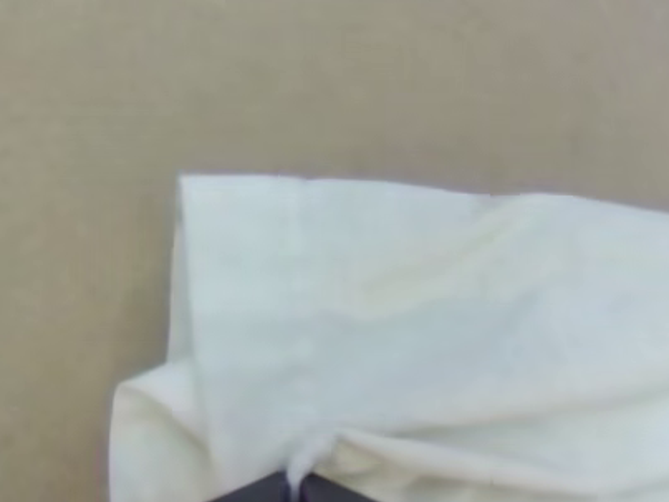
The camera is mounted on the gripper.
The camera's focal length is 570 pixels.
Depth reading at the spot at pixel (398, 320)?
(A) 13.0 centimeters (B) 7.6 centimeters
A
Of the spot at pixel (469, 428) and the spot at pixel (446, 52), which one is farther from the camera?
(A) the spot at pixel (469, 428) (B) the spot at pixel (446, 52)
B
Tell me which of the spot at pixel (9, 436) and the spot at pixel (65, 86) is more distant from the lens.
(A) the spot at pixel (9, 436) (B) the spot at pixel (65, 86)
B
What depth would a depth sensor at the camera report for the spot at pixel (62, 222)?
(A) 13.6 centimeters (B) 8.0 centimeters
A
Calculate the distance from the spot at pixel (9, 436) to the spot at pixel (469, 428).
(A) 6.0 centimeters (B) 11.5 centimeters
B
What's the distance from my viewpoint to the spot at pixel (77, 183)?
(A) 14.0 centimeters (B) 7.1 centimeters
A
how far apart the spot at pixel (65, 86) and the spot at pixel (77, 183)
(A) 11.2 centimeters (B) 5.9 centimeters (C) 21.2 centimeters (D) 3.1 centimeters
D
